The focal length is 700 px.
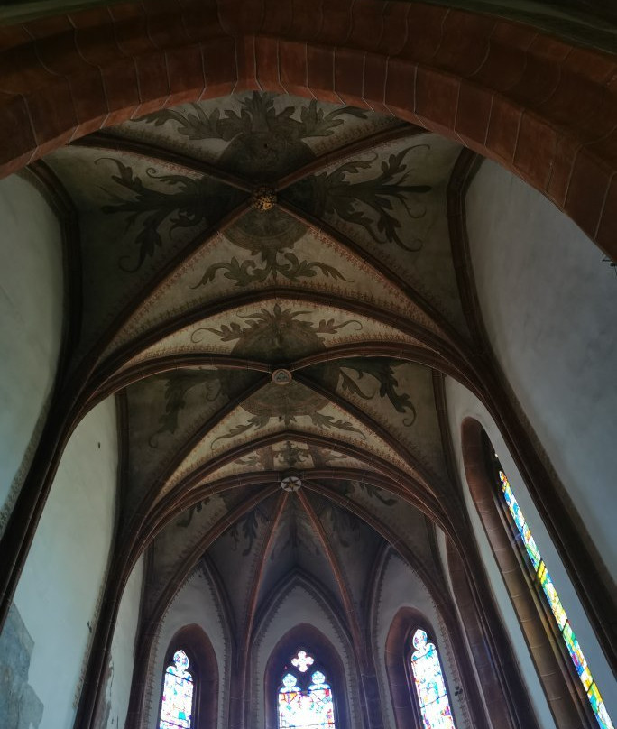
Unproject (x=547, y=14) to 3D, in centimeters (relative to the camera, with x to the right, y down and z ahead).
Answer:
(160, -234, 470)

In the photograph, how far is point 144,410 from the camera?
12.5 metres

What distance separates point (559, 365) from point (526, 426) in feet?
4.59

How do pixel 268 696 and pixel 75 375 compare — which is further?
pixel 268 696

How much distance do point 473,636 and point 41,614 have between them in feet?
24.3

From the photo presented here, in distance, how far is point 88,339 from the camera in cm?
998

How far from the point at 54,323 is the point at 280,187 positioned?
3.61 m

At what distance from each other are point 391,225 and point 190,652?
9.43 meters

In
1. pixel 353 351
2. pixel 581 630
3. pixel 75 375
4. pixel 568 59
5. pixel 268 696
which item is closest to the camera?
pixel 568 59

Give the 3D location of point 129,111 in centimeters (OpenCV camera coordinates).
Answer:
(-141, -199, 552)

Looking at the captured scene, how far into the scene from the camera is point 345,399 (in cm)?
1281

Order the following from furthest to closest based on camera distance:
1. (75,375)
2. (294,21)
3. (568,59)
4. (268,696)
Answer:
(268,696) > (75,375) > (294,21) > (568,59)

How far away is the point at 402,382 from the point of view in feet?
41.2

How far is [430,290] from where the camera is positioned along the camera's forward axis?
10406 mm

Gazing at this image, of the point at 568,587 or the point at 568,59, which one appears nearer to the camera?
the point at 568,59

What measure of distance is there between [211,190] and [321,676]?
10196 mm

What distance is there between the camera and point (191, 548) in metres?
14.3

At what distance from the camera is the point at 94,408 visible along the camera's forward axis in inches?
434

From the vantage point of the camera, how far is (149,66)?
17.8ft

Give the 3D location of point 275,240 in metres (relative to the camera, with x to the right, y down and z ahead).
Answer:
(-0.50, -1.90, 10.76)

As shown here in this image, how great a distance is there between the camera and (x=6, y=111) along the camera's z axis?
4637 mm

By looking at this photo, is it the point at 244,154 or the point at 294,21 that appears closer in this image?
the point at 294,21

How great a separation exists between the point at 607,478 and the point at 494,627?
4.81m
